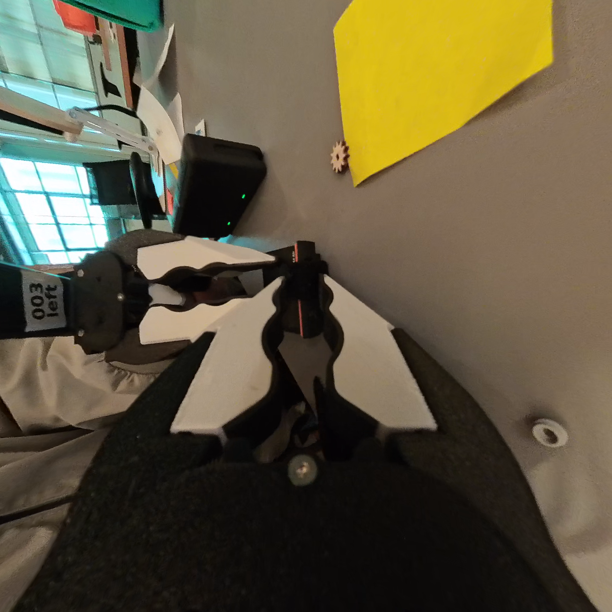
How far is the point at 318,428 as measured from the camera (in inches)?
7.67

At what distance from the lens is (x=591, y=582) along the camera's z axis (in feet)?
0.257

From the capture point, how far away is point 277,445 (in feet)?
0.653

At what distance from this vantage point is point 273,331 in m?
0.101

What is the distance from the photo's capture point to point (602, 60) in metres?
0.062

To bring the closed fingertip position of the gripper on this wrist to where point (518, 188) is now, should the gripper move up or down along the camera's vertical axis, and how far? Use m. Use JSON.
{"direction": "up", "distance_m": 0.021}

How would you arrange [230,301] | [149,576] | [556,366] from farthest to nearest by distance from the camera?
[230,301]
[556,366]
[149,576]

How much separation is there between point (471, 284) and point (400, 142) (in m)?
0.065

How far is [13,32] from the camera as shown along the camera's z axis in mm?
3738

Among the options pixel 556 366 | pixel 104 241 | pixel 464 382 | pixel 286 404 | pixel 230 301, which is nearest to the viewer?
pixel 556 366

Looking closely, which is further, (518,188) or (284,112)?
(284,112)

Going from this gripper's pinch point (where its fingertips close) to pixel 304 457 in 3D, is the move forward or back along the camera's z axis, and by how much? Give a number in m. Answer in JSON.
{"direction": "back", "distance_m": 0.094}

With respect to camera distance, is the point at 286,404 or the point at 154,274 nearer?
the point at 154,274

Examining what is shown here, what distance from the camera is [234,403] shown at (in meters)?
0.069

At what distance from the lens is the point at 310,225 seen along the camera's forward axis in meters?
0.169

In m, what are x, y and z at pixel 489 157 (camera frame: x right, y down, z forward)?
(0.060, -0.048, 0.083)

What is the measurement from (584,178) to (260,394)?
10.3 cm

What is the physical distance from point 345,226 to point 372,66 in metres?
0.068

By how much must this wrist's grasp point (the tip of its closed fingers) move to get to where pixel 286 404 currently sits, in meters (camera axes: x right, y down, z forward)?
(-0.018, 0.109, 0.090)

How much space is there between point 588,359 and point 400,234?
0.241 feet

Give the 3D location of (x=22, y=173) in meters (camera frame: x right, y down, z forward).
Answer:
(-4.615, -2.163, 4.184)

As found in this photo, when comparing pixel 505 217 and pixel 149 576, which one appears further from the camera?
pixel 505 217

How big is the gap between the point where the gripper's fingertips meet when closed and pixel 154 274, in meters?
0.105

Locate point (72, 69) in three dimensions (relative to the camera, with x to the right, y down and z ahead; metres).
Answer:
(-3.790, -3.836, 4.173)

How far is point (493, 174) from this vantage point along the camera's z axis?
8.3 cm

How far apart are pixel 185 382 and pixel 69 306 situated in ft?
0.597

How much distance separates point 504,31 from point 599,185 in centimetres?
5.3
